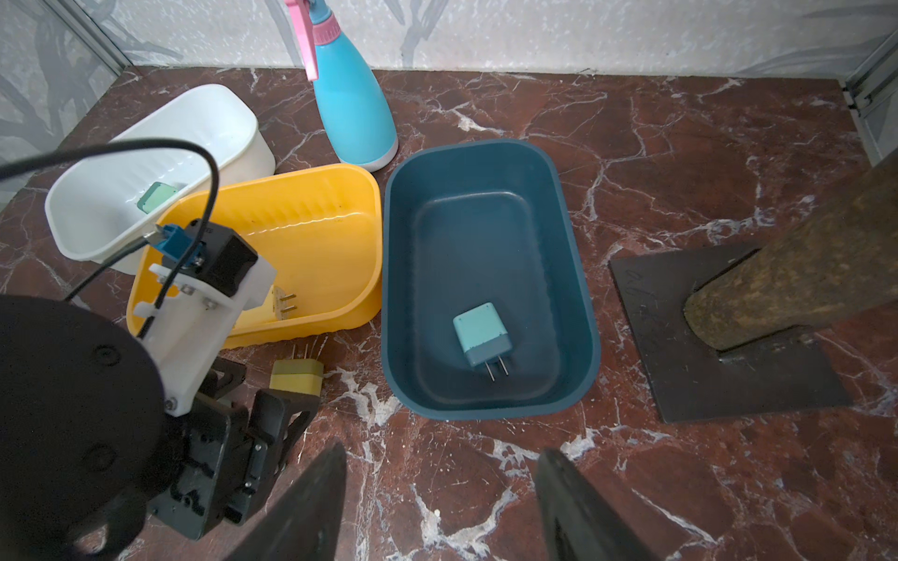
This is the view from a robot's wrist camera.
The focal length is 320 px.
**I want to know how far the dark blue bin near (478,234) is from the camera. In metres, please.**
0.350 m

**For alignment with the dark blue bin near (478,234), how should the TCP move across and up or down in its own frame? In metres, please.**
right by 0.042 m / down by 0.024 m

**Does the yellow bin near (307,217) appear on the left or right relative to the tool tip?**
left

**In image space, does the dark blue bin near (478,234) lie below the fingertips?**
no

